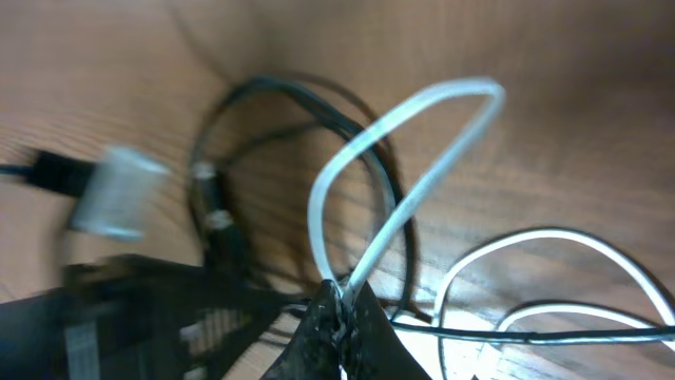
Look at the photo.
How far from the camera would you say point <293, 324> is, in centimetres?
Approximately 22.8 cm.
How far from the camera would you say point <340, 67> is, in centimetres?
Approximately 20.2 cm.
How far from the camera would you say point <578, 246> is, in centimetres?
Approximately 14.5 cm.
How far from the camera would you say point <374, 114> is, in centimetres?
Approximately 19.1 cm.
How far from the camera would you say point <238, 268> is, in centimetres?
Approximately 25.3 cm.
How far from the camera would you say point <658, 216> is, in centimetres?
Approximately 13.2 cm.
